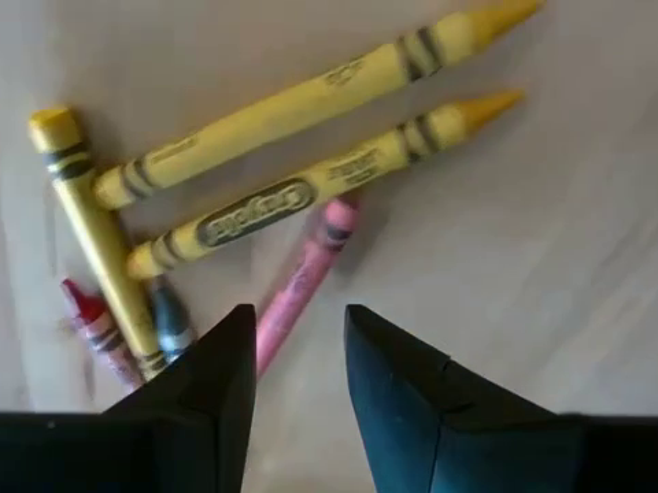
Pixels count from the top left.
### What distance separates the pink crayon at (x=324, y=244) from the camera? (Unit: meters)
Approx. 0.108 meters

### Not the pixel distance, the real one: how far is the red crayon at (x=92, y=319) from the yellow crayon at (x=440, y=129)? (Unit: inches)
Approx. 3.8 inches

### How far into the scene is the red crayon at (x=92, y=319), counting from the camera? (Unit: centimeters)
Approx. 11.9 centimeters

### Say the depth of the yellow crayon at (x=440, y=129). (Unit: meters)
Approx. 0.087 meters

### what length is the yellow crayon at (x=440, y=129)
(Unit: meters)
Approx. 0.095 meters

